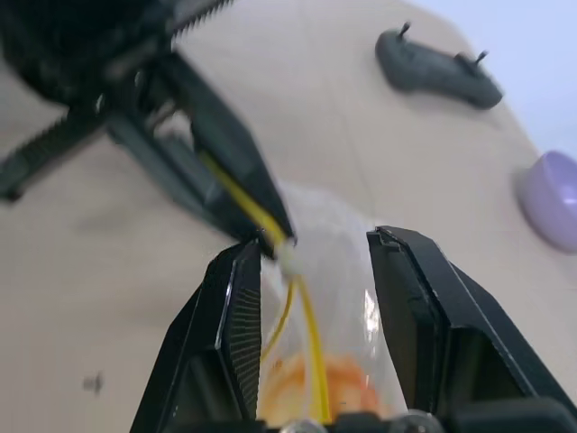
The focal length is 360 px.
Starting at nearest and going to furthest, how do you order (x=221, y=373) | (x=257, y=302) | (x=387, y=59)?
1. (x=221, y=373)
2. (x=257, y=302)
3. (x=387, y=59)

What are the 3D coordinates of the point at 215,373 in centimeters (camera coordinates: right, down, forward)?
(-1.2, 2.8, 6.2)

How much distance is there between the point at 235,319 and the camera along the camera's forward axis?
0.068 meters

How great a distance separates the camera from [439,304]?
2.43 inches

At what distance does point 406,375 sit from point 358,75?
1.326ft

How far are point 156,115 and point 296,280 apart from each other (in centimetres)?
7.4

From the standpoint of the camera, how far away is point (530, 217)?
38.6 cm

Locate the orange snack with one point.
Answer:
(310, 383)

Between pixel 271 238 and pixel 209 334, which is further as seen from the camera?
pixel 271 238

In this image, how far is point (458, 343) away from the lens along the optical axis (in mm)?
59

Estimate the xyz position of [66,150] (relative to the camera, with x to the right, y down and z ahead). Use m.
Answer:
(-0.068, -0.021, 0.110)

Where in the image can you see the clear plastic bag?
(336, 271)

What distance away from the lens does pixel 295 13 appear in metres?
0.420

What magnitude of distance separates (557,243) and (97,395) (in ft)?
1.413

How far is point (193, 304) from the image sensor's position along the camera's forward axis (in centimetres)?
7.0

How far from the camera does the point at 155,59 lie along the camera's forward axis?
111mm

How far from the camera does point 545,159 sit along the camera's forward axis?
1.286ft

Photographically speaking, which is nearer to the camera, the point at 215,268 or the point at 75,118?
the point at 215,268

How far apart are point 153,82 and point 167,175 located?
1.28 inches
